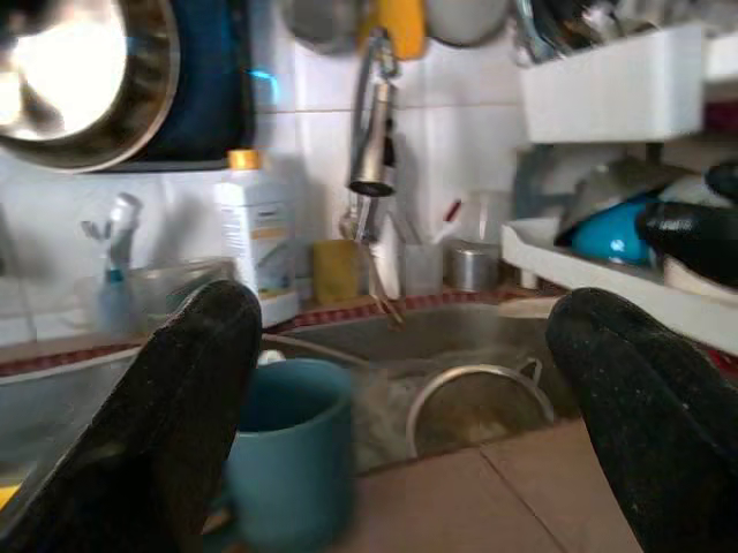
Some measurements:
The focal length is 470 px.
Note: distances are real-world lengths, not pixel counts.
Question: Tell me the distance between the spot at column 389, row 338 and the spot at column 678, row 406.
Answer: 59.5 centimeters.

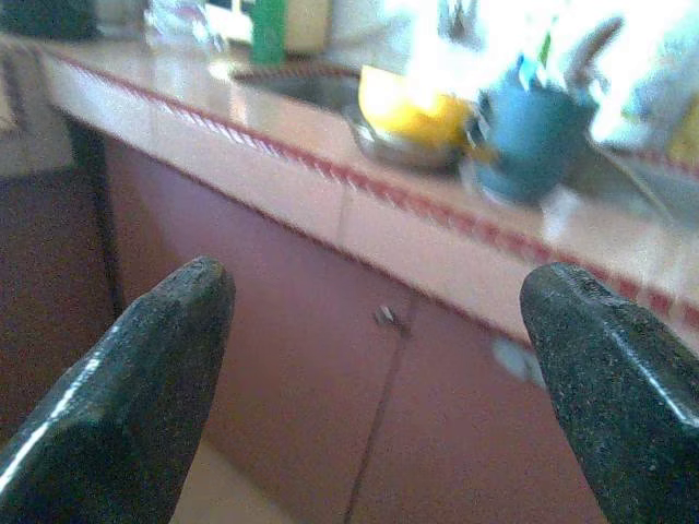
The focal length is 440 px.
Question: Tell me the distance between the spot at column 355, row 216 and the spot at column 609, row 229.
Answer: 21.0 centimeters.

